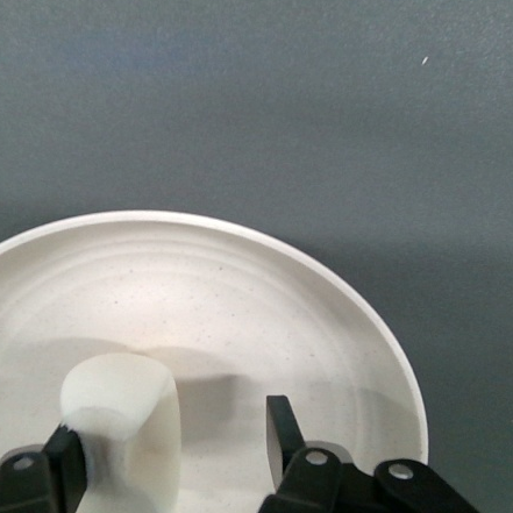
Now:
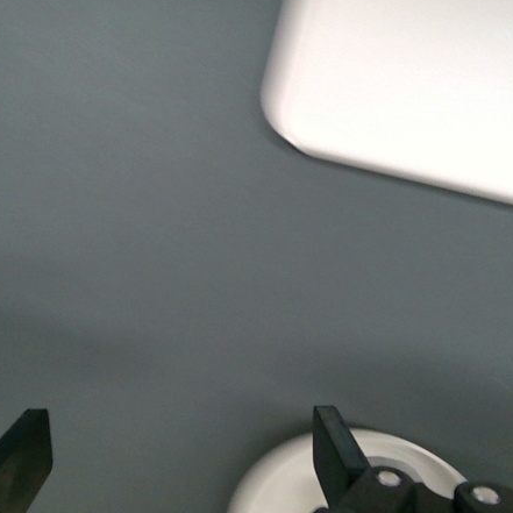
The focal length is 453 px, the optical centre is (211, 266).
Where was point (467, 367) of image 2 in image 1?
[341, 28]
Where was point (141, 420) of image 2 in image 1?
out of view
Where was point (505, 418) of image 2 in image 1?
[435, 144]
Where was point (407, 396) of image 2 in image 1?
[218, 126]
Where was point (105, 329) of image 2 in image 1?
out of view
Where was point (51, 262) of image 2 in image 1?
out of view
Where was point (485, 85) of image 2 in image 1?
out of view
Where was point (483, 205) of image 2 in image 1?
out of view
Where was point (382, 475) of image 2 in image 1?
on the gripper
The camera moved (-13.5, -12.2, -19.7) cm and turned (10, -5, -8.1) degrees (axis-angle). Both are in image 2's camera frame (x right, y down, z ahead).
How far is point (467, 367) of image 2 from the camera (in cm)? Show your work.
Same point in image 1: (341, 28)
Lens distortion: small
Corrected for the turn = (341, 28) rotated by (-10, 5, 8.1) degrees = (400, 137)
Disparity in y = 137 − 367 = -230 px
Pixels from centre = 137 − 266 = -129 px
Depth = (focal length × move down − pixels from centre × move ahead) / disparity = (453 × (-12.2) − (-129) × (-19.7)) / (-230) = (-5526.6 − 2541.3) / (-230) = -8067.9 / (-230) = 35.1 cm
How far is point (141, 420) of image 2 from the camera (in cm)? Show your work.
Same point in image 1: out of view, so can't triangulate
Estimated depth ≈ 38.8 cm
